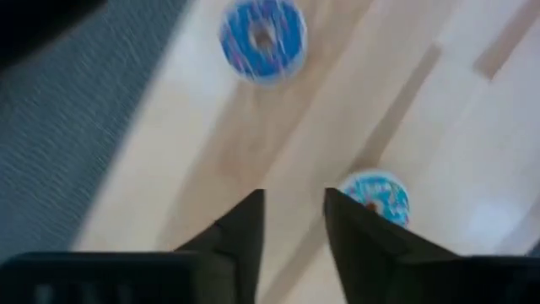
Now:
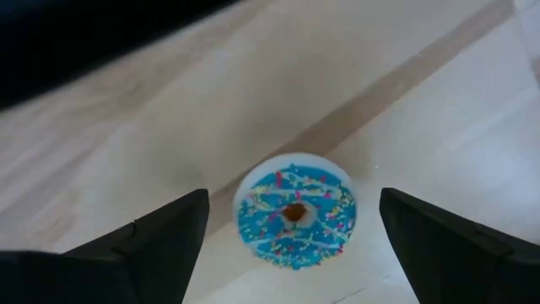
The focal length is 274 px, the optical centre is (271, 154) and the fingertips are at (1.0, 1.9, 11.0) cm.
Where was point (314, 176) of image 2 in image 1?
[371, 183]
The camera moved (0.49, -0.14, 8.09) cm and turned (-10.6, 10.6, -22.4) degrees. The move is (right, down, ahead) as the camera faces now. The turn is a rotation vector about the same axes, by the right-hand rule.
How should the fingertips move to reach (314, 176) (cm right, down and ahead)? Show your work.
Match in image 1: (371, 183)
Lens distortion: small, but the parallax is too slight for a reliable depth
Estimated depth ≈ 9.9 cm
Right of the camera = (x - centre x) * depth / focal length = (314 - 271) * 9.9 / 274 = 1.6 cm
Down from the camera = (y - centre y) * depth / focal length = (176 - 154) * 9.9 / 274 = 0.8 cm
Offset = (right, down, depth) - fingertips = (1.6, 0.8, 9.9) - (1.0, 1.9, 11.0) = (0.6, -1.1, -1.1) cm
Between the fingers? maybe
